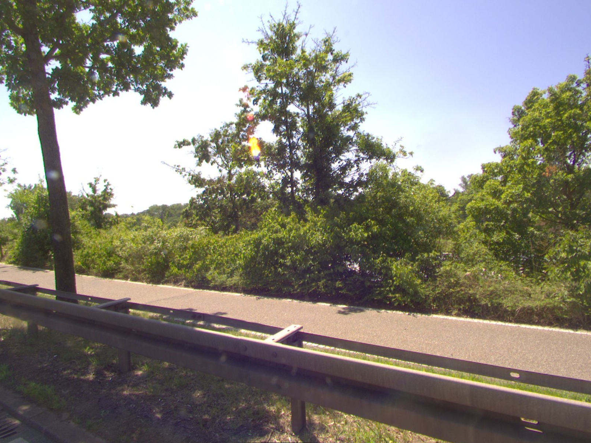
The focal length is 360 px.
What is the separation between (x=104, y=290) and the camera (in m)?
7.93

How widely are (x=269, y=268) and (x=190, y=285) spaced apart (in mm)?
2007

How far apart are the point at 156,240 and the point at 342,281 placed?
5.29 m

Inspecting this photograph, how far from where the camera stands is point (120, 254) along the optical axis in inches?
397

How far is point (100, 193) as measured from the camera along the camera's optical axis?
67.4 ft

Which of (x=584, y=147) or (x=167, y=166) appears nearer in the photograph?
(x=584, y=147)

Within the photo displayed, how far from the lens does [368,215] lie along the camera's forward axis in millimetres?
6700

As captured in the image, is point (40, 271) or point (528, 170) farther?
point (40, 271)

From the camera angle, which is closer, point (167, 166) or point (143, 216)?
point (143, 216)

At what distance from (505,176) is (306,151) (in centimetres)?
448

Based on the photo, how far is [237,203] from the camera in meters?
18.0

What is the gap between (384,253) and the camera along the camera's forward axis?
6.32 meters

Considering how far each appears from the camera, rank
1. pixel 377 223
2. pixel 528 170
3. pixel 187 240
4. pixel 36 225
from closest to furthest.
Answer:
1. pixel 377 223
2. pixel 528 170
3. pixel 187 240
4. pixel 36 225

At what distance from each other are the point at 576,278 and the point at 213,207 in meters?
12.5

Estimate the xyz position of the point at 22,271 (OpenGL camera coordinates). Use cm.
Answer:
(-880, -155, -1122)

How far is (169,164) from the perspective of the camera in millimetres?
16172

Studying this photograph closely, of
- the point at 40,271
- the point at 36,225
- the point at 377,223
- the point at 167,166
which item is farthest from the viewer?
the point at 167,166

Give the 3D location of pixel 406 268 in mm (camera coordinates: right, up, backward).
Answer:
(1759, -720, -5873)

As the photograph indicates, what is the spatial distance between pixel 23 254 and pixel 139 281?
23.8 ft

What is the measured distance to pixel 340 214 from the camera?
6940 mm

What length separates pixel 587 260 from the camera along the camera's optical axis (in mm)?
4785

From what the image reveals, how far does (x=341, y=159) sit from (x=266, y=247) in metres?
3.92

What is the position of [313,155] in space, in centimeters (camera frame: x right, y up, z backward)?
(43, 160, -925)
